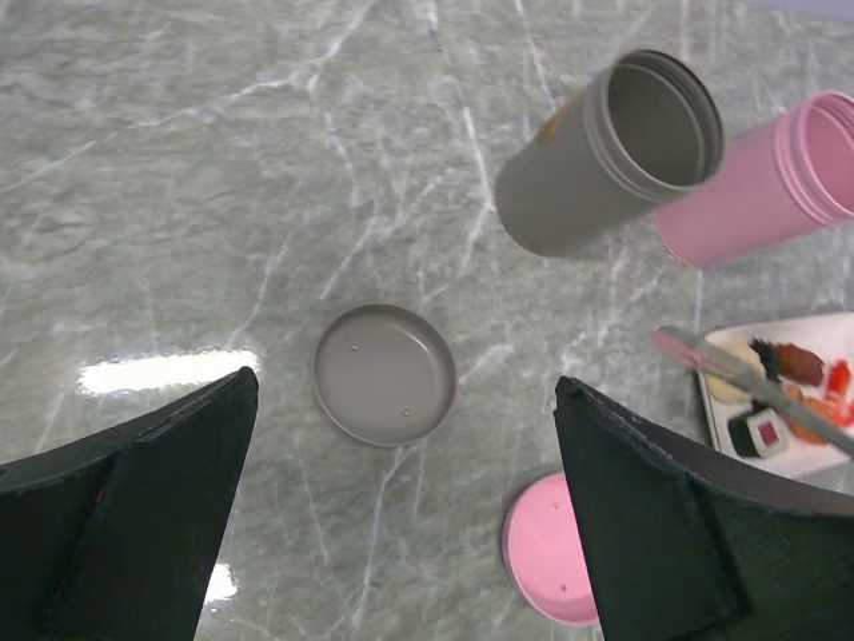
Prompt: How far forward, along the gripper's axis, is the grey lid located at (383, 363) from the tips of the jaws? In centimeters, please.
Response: Around 15.7 cm to go.

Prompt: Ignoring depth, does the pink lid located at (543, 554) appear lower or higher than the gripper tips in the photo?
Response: In the photo, the pink lid located at (543, 554) appears lower than the gripper tips.

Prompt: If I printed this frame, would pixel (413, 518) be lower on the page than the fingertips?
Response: Yes.

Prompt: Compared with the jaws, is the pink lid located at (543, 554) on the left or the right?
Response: My answer: right.

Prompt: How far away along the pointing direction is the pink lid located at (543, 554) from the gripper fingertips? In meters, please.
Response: 0.045 m from the fingertips.

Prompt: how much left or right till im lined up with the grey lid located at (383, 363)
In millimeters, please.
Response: Something like 29 mm to the left.

